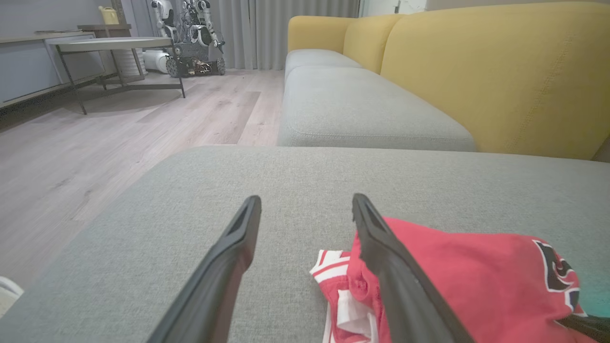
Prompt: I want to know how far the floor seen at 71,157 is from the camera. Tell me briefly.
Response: Close to 3.6 feet.

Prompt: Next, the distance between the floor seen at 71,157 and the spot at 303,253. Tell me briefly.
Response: Somewhere around 4.7 feet.

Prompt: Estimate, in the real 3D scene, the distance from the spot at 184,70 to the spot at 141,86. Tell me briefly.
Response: roughly 2.9 feet

